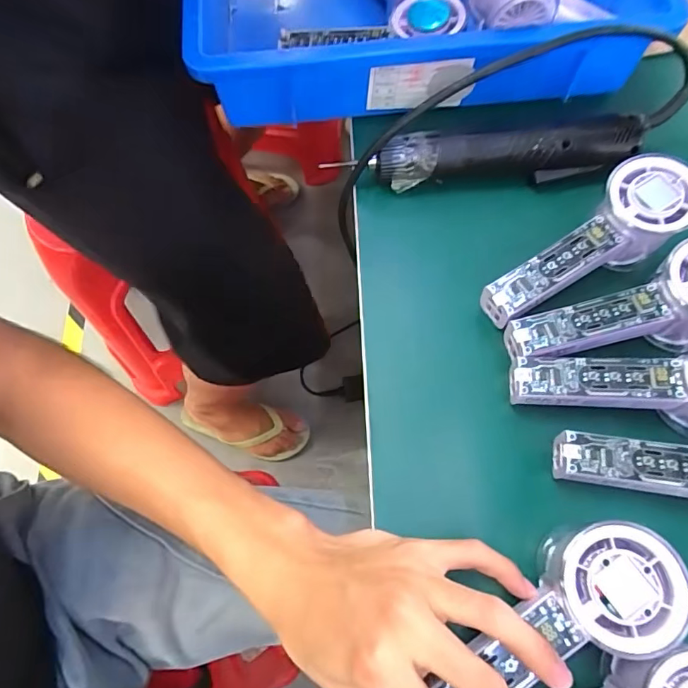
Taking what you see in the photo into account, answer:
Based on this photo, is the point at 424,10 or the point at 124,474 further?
the point at 424,10

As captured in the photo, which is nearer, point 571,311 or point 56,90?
point 571,311

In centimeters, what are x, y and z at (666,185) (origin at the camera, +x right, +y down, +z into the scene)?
(20.4, -10.0, 30.7)

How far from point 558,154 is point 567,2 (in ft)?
0.377

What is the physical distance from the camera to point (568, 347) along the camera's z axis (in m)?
0.308

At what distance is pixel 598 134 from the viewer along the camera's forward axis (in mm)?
358

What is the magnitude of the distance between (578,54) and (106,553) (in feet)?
1.731

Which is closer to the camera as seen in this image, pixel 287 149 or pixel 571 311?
pixel 571 311

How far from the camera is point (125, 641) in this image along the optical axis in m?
0.410

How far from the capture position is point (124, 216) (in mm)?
481

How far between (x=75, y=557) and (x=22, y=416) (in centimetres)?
14.5

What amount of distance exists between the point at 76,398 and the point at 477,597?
0.264 meters

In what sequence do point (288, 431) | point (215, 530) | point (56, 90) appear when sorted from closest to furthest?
1. point (215, 530)
2. point (56, 90)
3. point (288, 431)

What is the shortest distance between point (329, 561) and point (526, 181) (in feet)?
1.021

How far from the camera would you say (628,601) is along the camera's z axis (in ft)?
0.741

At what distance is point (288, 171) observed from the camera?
1.352 metres

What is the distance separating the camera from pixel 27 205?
17.59 inches

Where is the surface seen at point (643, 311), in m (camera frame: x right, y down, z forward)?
(0.182, -0.020, 0.296)

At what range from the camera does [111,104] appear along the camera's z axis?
1.264 ft

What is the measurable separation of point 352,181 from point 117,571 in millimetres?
362

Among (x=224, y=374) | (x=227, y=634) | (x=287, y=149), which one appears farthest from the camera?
(x=287, y=149)

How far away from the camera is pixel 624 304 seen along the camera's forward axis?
0.301 m

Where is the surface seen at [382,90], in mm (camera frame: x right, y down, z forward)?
(30, -200, 384)
